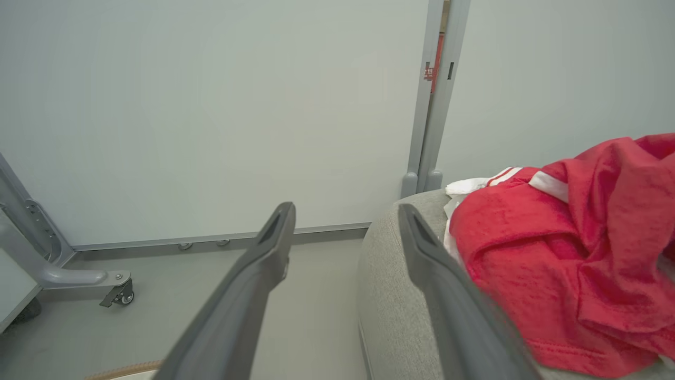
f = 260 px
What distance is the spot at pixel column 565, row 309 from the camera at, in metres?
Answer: 0.178
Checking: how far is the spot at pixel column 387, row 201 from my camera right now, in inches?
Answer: 28.6
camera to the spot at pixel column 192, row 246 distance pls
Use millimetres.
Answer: 802
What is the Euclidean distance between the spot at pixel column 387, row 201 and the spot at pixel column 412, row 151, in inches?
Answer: 6.1
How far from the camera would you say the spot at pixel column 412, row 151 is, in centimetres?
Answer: 65.4
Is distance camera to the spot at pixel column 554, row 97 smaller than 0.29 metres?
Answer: no
